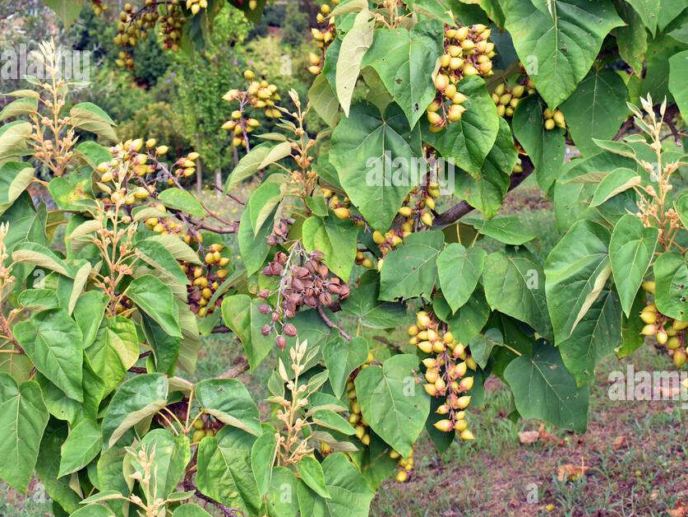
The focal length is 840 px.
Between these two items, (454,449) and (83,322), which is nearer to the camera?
(83,322)

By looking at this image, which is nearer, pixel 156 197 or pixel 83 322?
pixel 83 322

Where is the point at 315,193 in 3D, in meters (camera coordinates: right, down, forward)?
(-0.08, -0.18, 2.30)

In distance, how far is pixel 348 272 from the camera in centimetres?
223

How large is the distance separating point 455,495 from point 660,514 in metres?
1.11

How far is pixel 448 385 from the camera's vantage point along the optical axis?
2.24 m

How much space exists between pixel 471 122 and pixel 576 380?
2.30 feet

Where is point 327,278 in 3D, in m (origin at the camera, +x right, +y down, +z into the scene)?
(-0.04, 0.05, 2.23)

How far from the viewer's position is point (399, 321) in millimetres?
2327

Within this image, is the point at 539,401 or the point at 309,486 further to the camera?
the point at 539,401

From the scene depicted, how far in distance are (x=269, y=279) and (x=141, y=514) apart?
28.1 inches

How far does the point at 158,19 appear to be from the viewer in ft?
12.1

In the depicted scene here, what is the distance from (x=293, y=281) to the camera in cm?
211

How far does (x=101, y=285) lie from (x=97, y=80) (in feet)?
33.3

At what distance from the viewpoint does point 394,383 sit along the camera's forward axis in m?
2.19

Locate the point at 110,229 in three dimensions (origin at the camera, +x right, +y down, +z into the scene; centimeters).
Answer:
(-62, -8, 231)

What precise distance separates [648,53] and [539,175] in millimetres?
610

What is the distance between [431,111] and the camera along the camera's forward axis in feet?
6.68

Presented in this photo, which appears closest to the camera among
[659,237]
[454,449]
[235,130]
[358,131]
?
[659,237]

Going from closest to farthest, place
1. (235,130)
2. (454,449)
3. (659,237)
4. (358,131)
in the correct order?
(659,237) → (358,131) → (235,130) → (454,449)

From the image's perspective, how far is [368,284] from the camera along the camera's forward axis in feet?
7.84

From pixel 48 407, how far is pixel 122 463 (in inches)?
9.0

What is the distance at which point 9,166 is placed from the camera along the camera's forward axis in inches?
90.5
